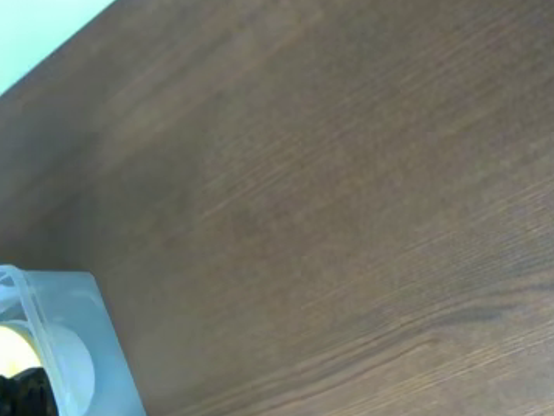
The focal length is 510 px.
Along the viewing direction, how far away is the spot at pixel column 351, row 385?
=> 0.394m
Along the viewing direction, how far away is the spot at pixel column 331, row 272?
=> 0.406m
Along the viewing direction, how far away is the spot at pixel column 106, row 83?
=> 0.507m
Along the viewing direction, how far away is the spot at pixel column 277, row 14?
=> 0.439m
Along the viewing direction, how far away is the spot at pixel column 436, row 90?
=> 0.383m
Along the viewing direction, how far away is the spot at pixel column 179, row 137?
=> 0.470m
